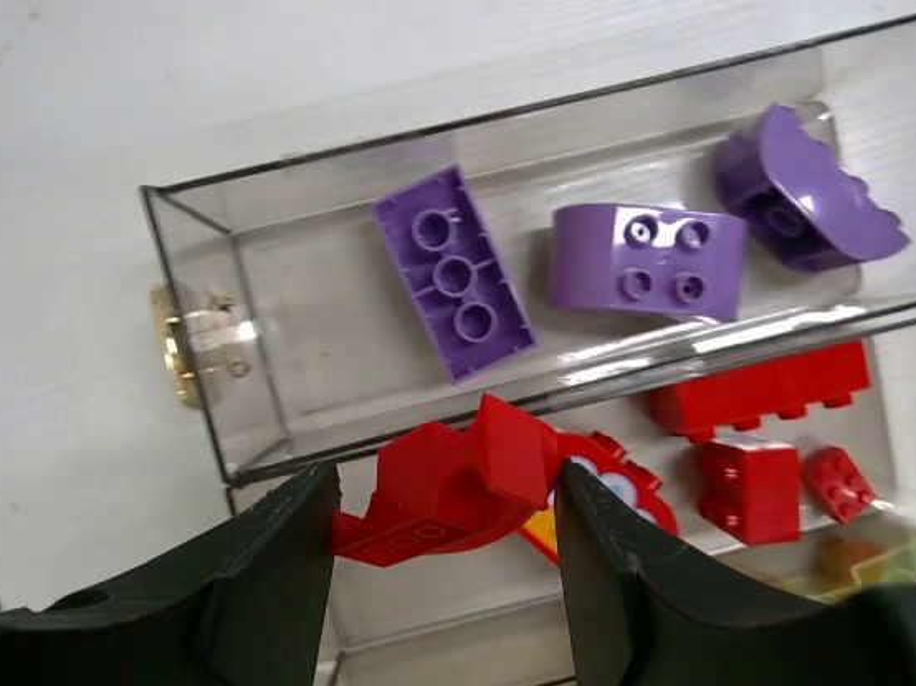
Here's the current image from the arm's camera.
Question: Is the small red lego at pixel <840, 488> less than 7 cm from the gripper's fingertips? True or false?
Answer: False

